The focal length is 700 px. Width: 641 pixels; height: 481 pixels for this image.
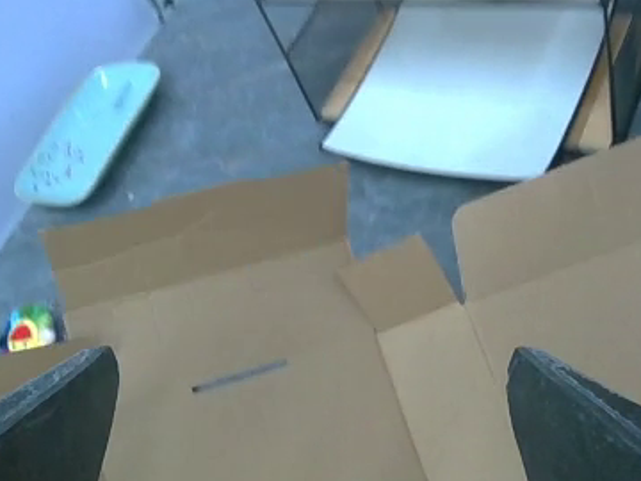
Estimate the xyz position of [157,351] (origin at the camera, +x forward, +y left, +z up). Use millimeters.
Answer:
(408, 96, -66)

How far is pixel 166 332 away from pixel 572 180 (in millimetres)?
256

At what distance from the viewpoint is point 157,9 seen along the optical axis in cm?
103.0

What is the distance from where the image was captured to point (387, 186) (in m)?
0.65

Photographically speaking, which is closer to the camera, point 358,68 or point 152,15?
point 358,68

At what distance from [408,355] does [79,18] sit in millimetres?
729

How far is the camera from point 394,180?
2.124 feet

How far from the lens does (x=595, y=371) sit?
0.42 meters

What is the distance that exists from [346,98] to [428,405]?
14.05 inches

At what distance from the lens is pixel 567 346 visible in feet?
1.42

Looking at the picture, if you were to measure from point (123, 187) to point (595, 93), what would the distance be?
504 millimetres

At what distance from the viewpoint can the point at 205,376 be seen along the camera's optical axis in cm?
41.2

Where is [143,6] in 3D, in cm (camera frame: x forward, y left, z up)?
(102.2, 25.8, 34.0)

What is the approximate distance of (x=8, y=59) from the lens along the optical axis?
2.835ft

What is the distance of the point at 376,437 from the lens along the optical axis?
420mm

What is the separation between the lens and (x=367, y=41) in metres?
0.75

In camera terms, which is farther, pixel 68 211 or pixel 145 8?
pixel 145 8

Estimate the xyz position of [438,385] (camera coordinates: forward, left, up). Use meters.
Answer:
(0.470, -0.080, -0.099)

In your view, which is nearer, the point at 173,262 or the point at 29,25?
the point at 173,262

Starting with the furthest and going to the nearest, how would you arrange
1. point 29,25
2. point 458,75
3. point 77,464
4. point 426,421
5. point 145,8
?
point 145,8, point 29,25, point 458,75, point 426,421, point 77,464

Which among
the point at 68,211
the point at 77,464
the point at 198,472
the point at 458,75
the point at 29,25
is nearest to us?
the point at 77,464

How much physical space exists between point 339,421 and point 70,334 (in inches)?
6.59

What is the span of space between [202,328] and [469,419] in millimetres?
189
